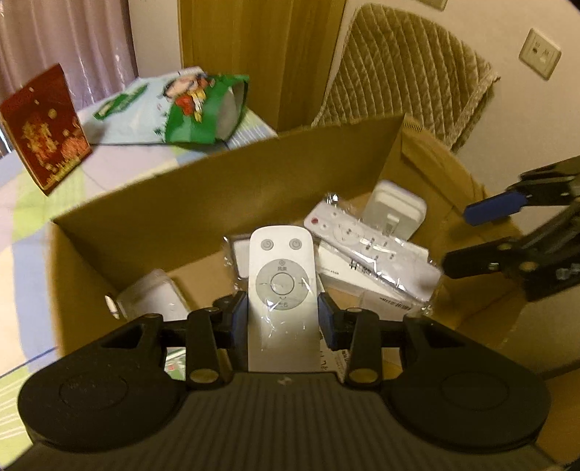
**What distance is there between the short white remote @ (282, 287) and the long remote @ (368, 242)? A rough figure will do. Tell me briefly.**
Looks like 0.14 metres.

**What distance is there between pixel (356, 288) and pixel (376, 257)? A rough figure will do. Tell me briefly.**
Looks like 0.04 metres.

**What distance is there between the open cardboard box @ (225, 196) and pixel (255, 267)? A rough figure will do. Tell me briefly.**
Looks like 0.09 metres.

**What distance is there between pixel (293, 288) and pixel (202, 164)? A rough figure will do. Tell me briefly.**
Looks like 0.10 metres.

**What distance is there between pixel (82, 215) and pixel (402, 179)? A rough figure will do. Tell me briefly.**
Looks like 0.31 metres.

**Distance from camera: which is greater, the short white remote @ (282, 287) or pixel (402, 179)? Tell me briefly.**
My answer is pixel (402, 179).

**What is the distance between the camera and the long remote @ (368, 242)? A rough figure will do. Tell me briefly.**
Roughly 0.25 metres from the viewpoint.

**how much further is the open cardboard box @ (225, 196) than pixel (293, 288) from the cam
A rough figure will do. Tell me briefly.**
0.07 metres behind.

